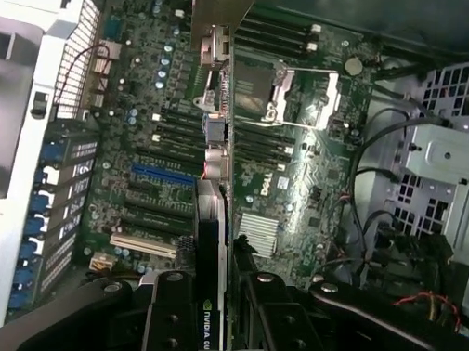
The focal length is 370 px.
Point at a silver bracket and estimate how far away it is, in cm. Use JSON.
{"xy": [443, 154], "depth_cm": 33.2}
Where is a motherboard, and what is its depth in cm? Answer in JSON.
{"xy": [146, 97], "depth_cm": 40.5}
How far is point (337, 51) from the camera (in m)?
0.408
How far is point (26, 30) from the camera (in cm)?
41.9
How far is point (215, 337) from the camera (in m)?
0.127
